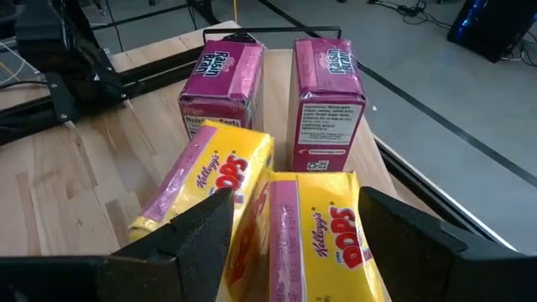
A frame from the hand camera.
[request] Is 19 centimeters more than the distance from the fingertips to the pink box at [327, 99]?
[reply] yes
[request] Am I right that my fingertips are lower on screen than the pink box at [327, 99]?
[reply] yes
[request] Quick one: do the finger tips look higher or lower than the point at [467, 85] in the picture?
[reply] lower
